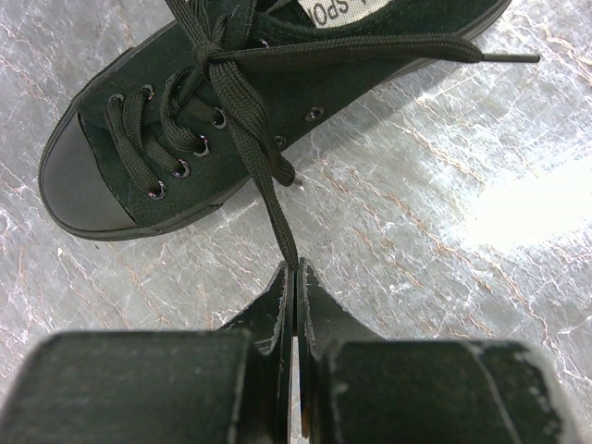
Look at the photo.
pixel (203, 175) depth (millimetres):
163
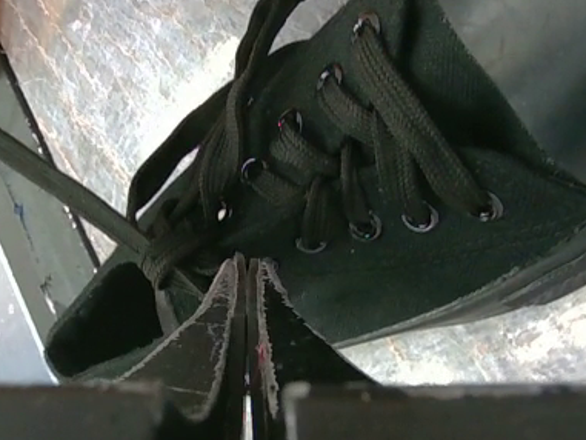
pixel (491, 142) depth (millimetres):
123
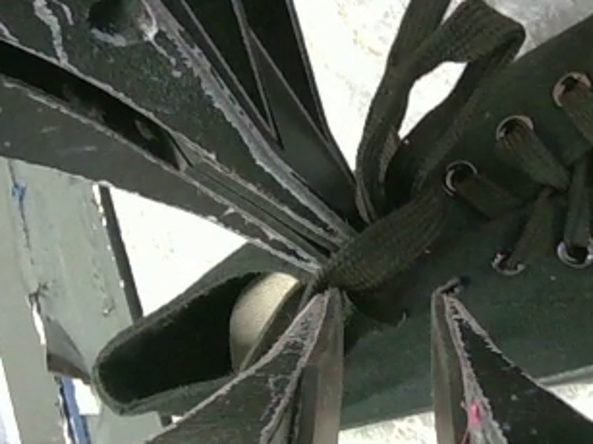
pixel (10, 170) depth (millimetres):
421
